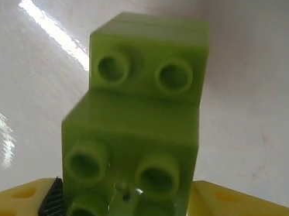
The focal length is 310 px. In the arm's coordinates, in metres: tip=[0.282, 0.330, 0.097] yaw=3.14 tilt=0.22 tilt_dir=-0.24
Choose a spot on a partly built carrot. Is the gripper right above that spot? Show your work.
Partly built carrot: pixel (138, 131)
Where the gripper would land: (125, 192)
Error right in the image ≈ 0.004 m
Error up in the image ≈ 0.024 m
Image right, in the arm's axes = (cos(yaw), sin(yaw)) = (cos(3.14), sin(3.14)) = (-1.000, 0.002)
Image up, in the arm's axes = (-sin(yaw), cos(yaw)) = (-0.002, -1.000)
Move = error right * image right + error up * image up = 0.004 * (-1.000, 0.002) + 0.024 * (-0.002, -1.000) = (-0.004, -0.024) m
New position = tip + move = (0.282, 0.330) + (-0.004, -0.024) = (0.278, 0.306) m
Distance to move = sqrt((-0.004)^2 + (-0.024)^2) = 0.024 m
Lined up (within 0.02 m)? 0.024 >= 0.02, so no
